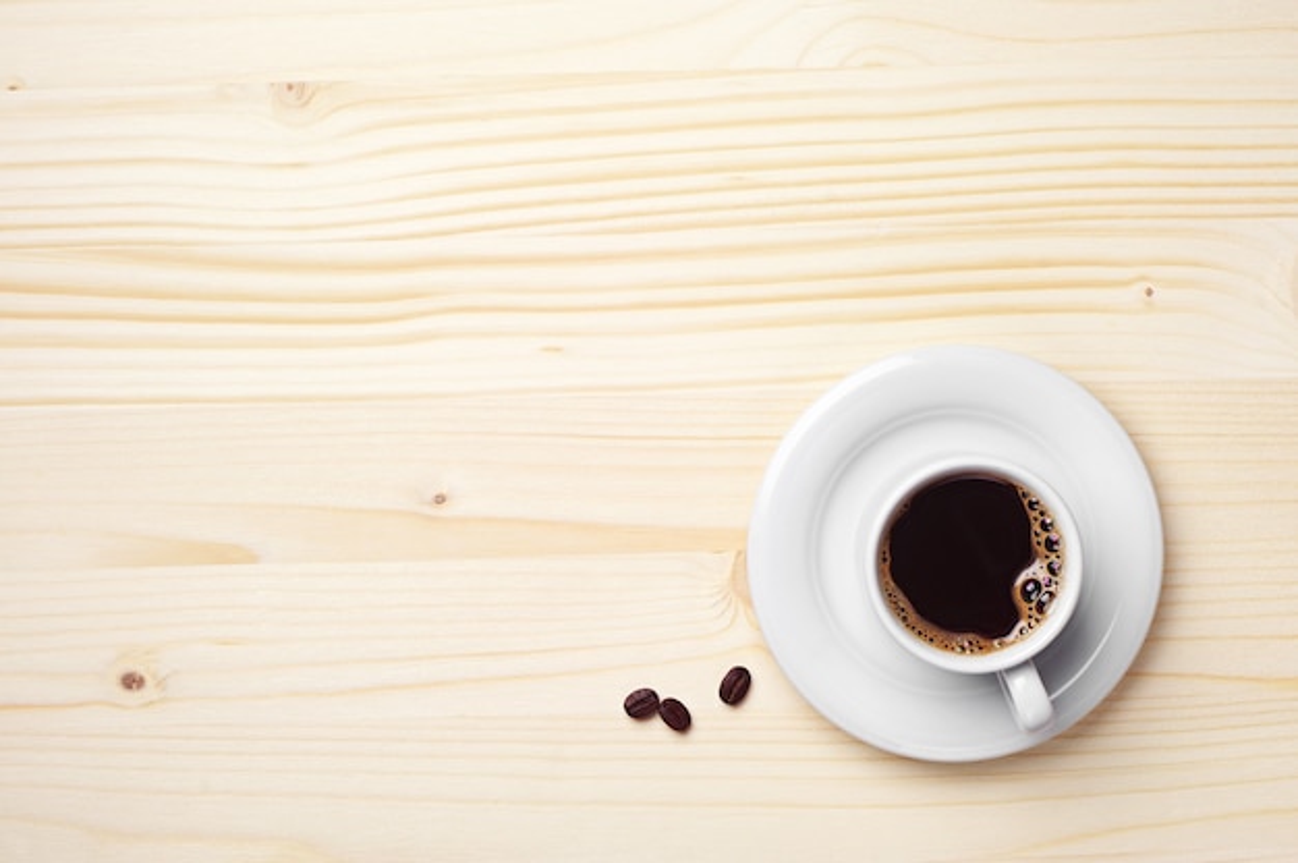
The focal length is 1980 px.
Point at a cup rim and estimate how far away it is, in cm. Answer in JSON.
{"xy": [1060, 602], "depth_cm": 62.8}
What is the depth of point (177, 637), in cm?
70.0
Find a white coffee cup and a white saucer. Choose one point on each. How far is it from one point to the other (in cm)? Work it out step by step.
White coffee cup: pixel (998, 652), depth ≈ 62.9 cm
White saucer: pixel (857, 484), depth ≈ 66.5 cm
Gap in the image plane ≈ 6.7 cm
Depth gap = 66.5 - 62.9 = 3.6 cm
Distance = √(gap in the image plane² + depth gap²) = √(6.7² + 3.6²) = 7.6 cm
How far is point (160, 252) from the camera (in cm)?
70.7
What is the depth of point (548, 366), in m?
0.696
